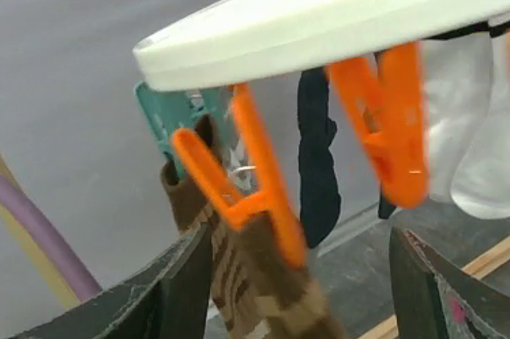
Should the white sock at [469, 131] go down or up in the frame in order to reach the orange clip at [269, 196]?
Down.
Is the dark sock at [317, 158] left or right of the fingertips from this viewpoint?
Right.
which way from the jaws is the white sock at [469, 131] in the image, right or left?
Right.
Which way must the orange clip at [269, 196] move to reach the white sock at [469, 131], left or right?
Right.
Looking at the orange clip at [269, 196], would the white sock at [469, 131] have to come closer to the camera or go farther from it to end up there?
Closer.
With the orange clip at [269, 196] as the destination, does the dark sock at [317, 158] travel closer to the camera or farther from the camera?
Closer.
